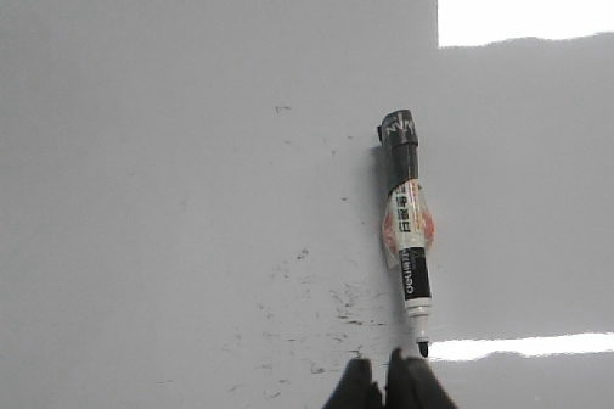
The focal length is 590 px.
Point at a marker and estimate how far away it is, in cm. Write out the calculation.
Location: (409, 228)
Endpoints: (401, 110), (414, 333)
Apparent size = sqrt((414 - 401)^2 + (333 - 110)^2) = 223 px
True size ≈ 12.2 cm
Distance from the camera = focal length * true size / apparent size = 590 * 12.2 / 223 = 32.3 cm
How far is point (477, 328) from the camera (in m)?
0.34
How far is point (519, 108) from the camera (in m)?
0.36
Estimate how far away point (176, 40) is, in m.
0.37
